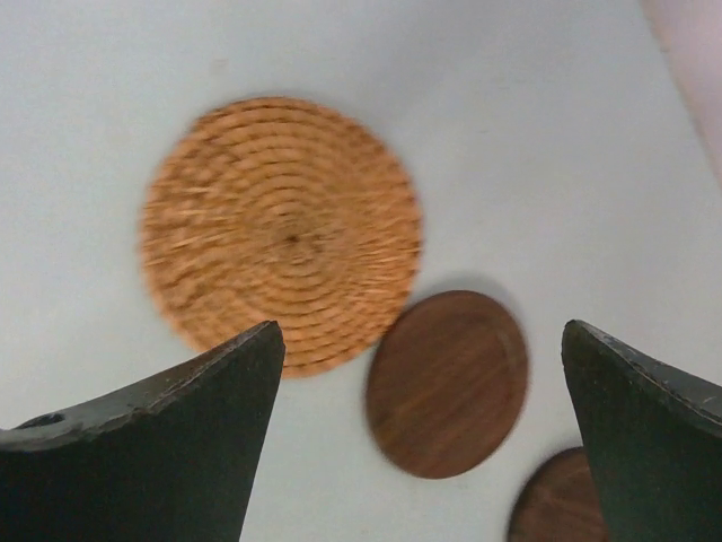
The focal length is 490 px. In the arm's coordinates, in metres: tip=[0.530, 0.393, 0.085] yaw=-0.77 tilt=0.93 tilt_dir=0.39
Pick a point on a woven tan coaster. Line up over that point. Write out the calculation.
Woven tan coaster: pixel (281, 235)
Where the gripper would land: (352, 306)
Gap right in the image ≈ -0.029 m
Gap up in the image ≈ 0.029 m
Image right, in the arm's axes = (cos(yaw), sin(yaw)) = (cos(-0.77), sin(-0.77)) = (0.718, -0.696)
Image up, in the arm's axes = (-sin(yaw), cos(yaw)) = (0.696, 0.718)
Move = gap right × image right + gap up × image up = -0.029 × (0.718, -0.696) + 0.029 × (0.696, 0.718) = (-0.001, 0.041) m
Target = tip + move = (0.530, 0.393) + (-0.001, 0.041) = (0.529, 0.434) m
Length of the move = √((-0.001)² + 0.041²) = 0.041 m
Already lined up (within 0.02 m)? 0.041 ≥ 0.02, so no
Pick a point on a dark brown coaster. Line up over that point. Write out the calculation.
Dark brown coaster: pixel (448, 382)
Where the gripper would land: (352, 306)
Gap right in the image ≈ 0.047 m
Gap up in the image ≈ -0.038 m
Image right, in the arm's axes = (cos(yaw), sin(yaw)) = (cos(-0.77), sin(-0.77)) = (0.718, -0.696)
Image up, in the arm's axes = (-sin(yaw), cos(yaw)) = (0.696, 0.718)
Move = gap right × image right + gap up × image up = 0.047 × (0.718, -0.696) + (-0.038) × (0.696, 0.718) = (0.007, -0.060) m
Target = tip + move = (0.530, 0.393) + (0.007, -0.060) = (0.537, 0.333) m
Length of the move = √(0.007² + (-0.060)²) = 0.060 m
Already lined up (within 0.02 m)? 0.060 ≥ 0.02, so no
